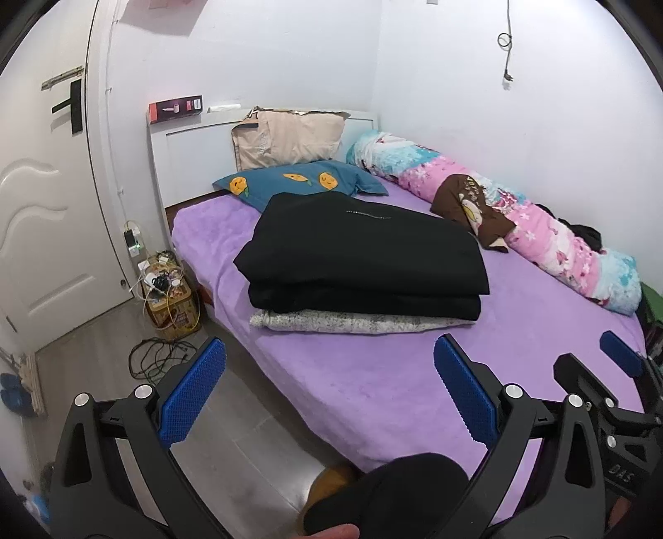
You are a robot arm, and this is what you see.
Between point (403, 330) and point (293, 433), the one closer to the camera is point (403, 330).
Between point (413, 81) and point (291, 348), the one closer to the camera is point (291, 348).
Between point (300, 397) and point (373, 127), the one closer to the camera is point (300, 397).
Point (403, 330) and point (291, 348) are 25.7 centimetres apart.
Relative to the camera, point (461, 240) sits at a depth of 59.4 centimetres.
